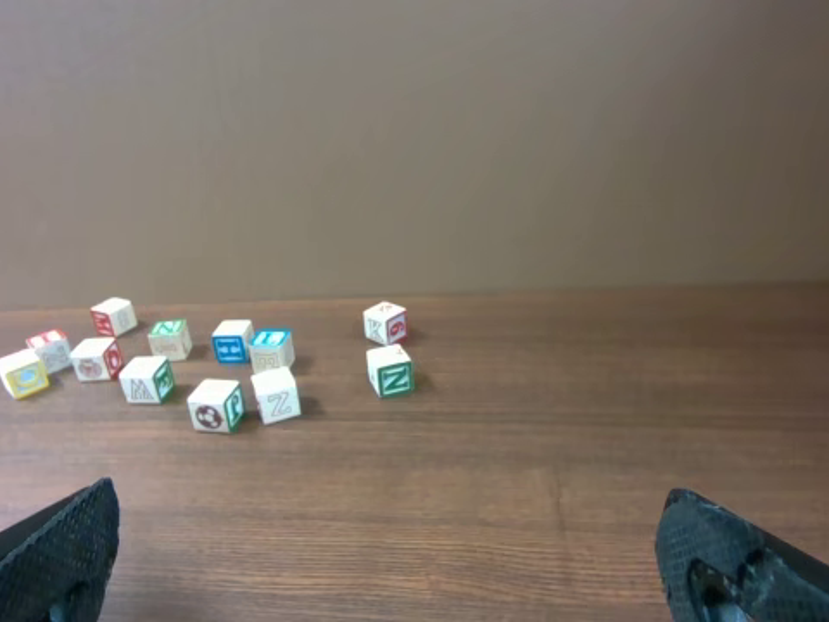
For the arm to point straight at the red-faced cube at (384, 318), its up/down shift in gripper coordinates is 153 millimetres down.
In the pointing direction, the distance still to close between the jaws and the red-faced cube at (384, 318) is 400 millimetres.
